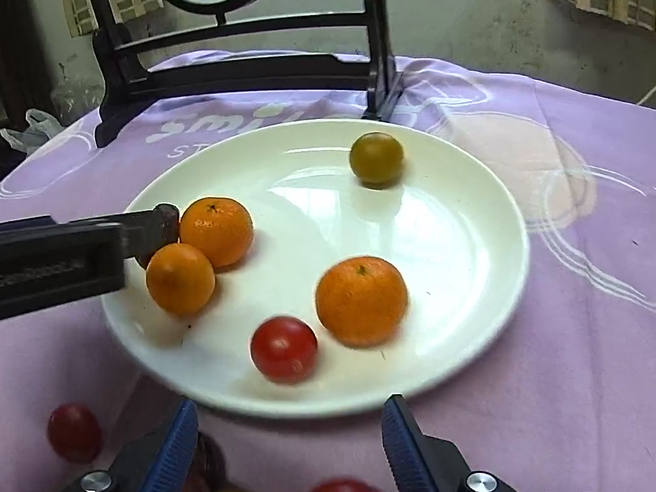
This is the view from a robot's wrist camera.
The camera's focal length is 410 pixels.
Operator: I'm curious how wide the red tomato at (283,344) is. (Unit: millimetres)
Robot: 30 mm
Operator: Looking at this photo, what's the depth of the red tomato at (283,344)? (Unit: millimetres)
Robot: 177 mm
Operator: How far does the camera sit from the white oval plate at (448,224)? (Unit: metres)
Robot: 0.248 m
